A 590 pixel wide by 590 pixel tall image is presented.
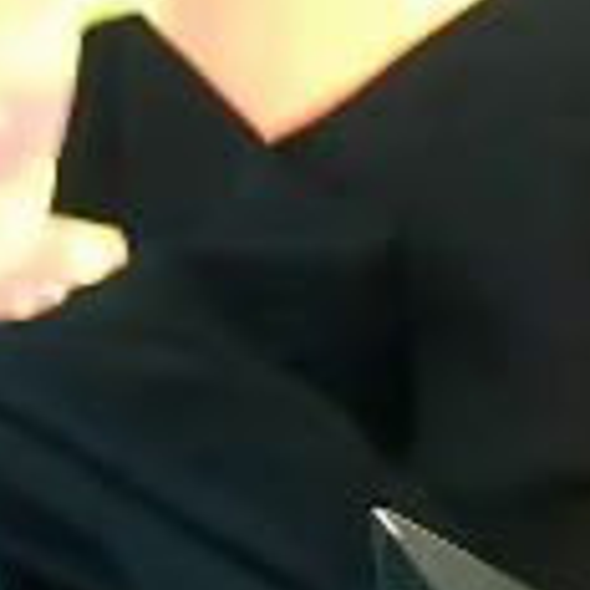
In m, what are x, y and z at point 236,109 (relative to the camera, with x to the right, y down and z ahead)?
(-0.031, -0.097, 0.627)

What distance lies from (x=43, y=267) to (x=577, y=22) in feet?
0.988

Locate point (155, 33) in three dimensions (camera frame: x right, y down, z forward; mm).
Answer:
(-78, -145, 662)

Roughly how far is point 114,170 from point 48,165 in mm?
66

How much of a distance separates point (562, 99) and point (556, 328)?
109 millimetres

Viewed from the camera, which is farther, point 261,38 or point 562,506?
point 261,38

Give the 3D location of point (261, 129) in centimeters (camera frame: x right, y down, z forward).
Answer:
(-1.8, -8.5, 62.0)

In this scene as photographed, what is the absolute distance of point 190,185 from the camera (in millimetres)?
607

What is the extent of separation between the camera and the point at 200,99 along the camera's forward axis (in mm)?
628

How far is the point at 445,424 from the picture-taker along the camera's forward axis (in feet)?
1.631

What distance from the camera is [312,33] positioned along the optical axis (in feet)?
2.042

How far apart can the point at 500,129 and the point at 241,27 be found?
0.171 m

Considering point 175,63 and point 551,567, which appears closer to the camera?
point 551,567

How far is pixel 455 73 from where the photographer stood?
57.0 cm

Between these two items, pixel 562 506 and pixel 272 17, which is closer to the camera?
pixel 562 506

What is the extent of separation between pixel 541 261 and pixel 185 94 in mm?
226

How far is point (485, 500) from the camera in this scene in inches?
18.78

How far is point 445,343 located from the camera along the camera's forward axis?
1.674ft

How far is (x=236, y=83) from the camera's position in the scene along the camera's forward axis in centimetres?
63.7

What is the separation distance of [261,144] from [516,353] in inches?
7.19

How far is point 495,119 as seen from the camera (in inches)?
21.60
